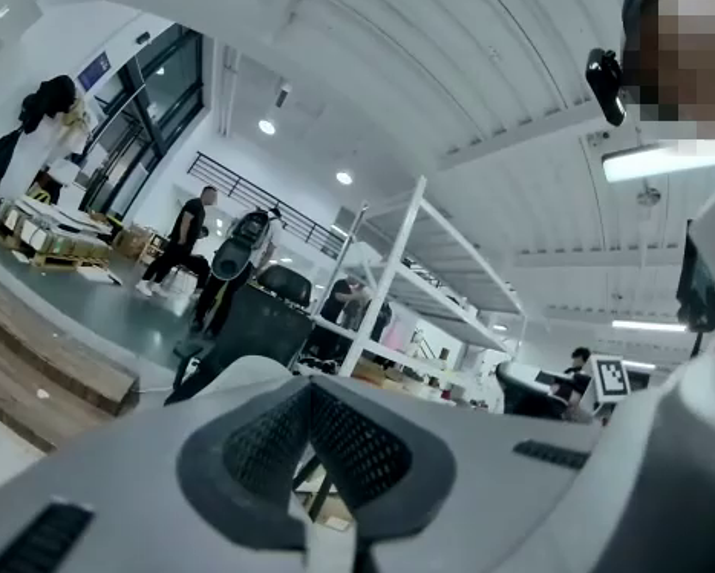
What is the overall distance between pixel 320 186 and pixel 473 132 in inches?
234.30

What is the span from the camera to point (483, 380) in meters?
2.085

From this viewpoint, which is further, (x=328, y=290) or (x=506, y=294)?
(x=506, y=294)

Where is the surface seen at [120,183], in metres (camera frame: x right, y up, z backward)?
(-4.643, 2.027, -2.764)

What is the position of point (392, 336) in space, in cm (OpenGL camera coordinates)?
(20.1, -28.0, -131.4)

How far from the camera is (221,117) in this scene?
15.772 ft

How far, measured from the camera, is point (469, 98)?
54.89 inches

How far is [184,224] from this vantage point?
2184mm

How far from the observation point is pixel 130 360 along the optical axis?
3.081ft

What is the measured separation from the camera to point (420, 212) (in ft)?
4.555

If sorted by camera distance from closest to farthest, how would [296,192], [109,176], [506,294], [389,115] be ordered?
[389,115]
[506,294]
[109,176]
[296,192]

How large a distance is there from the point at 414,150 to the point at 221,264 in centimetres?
209.9

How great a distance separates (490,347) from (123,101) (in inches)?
231.96

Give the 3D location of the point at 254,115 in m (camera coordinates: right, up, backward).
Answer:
(-2.605, 4.669, -4.814)

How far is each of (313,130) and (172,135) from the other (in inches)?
143.84

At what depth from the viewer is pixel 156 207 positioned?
4.155 metres

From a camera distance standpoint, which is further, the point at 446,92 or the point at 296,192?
the point at 296,192

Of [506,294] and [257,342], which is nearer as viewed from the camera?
[257,342]

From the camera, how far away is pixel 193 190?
4964mm

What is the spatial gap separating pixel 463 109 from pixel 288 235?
18.726 ft

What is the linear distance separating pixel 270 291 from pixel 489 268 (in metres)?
1.602

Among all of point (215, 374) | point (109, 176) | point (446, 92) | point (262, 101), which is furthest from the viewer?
point (262, 101)

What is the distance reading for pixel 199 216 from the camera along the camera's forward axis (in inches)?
90.17
